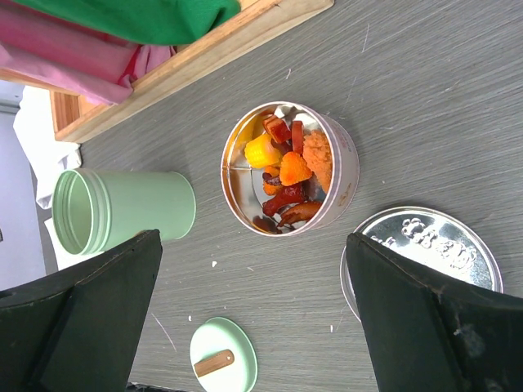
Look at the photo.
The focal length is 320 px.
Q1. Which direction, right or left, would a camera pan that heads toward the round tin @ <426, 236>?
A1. right

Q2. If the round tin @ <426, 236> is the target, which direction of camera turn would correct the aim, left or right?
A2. right

